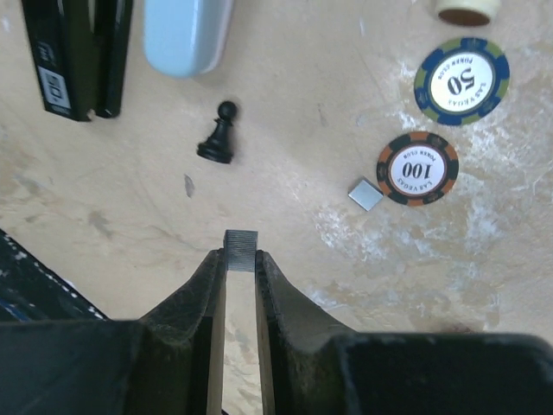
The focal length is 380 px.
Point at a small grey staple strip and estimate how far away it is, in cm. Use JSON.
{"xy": [241, 239], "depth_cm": 14.4}
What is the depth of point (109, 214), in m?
0.261
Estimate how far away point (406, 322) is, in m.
0.234
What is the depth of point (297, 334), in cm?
7.0
